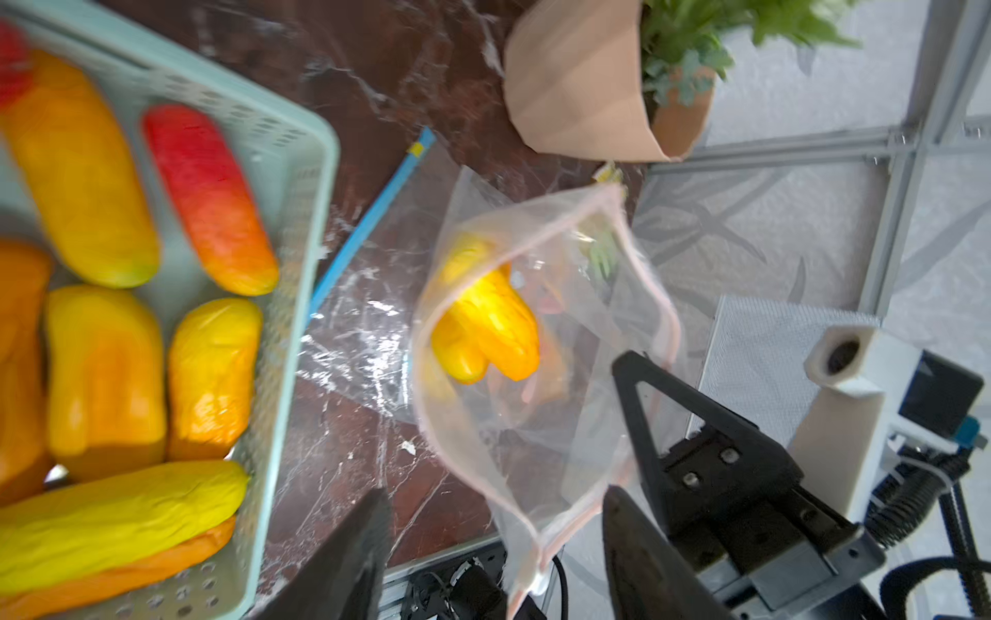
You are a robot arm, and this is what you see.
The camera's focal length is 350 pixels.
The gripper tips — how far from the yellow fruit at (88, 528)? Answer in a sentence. Measured from the fingertips, the yellow fruit at (88, 528) is 24.9 cm away.
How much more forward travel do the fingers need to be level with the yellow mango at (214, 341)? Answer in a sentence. Along the gripper's pointing direction, the yellow mango at (214, 341) lies ahead of the fingertips by 14.1 cm.
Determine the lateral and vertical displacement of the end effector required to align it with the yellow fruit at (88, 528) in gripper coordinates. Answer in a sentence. In gripper coordinates, pointing the fingers straight at the yellow fruit at (88, 528) calls for a shift of 22.2 cm to the left and 9.8 cm down.
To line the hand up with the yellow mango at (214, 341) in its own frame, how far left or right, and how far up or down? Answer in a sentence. In gripper coordinates, pointing the fingers straight at the yellow mango at (214, 341) calls for a shift of 19.1 cm to the left and 3.8 cm down.
